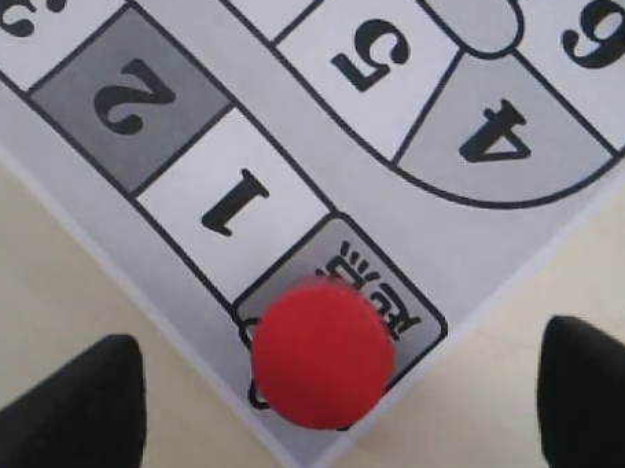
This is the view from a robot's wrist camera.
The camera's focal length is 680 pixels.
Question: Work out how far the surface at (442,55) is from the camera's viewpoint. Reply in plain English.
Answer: The depth of the surface at (442,55) is 219 millimetres.

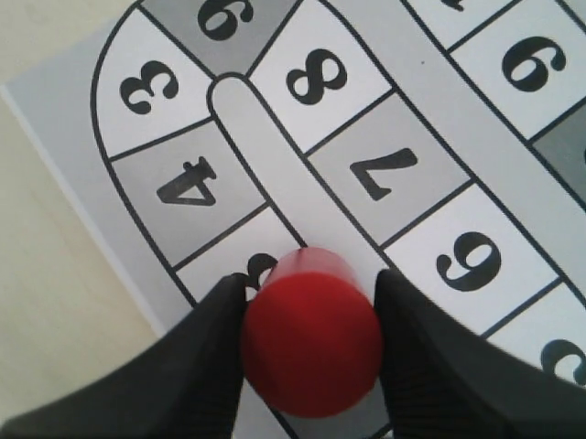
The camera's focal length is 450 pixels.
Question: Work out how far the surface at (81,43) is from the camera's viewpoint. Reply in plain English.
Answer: The depth of the surface at (81,43) is 189 millimetres.

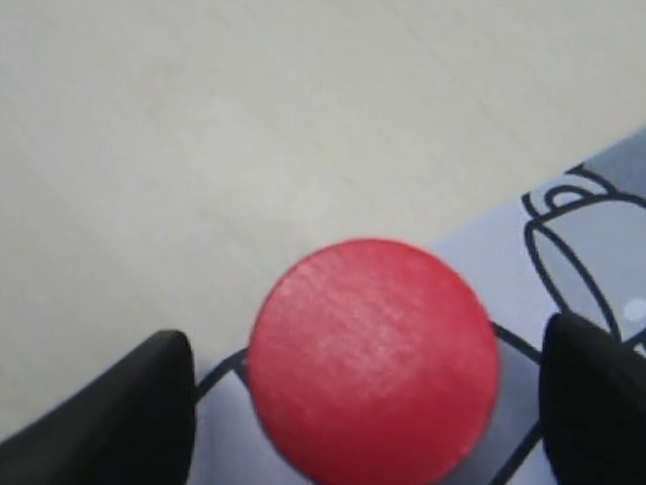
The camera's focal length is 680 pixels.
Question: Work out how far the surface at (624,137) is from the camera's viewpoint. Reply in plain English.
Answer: The depth of the surface at (624,137) is 155 millimetres.

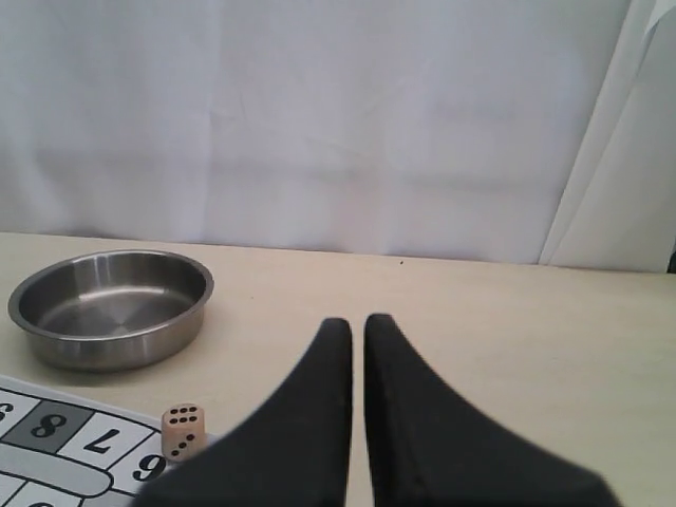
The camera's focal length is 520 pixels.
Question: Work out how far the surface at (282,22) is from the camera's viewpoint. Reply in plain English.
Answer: The depth of the surface at (282,22) is 612 millimetres.

